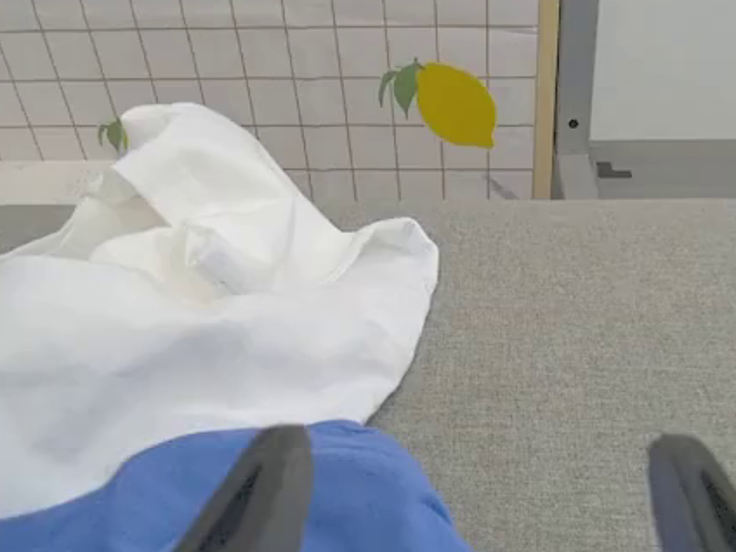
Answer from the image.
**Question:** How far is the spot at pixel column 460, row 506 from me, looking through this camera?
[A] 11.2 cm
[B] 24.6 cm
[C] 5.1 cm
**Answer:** [B]

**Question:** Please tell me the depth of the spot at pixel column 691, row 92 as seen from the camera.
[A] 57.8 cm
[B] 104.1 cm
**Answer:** [B]

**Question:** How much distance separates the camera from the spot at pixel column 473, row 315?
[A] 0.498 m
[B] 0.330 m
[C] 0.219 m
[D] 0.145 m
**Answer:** [B]

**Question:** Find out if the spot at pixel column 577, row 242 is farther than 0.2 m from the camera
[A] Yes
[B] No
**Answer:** [A]

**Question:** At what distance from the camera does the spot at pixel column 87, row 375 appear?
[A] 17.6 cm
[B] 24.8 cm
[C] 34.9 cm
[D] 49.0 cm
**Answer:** [B]

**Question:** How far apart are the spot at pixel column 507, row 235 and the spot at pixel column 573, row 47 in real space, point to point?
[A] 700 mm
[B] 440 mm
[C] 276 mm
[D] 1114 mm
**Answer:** [A]

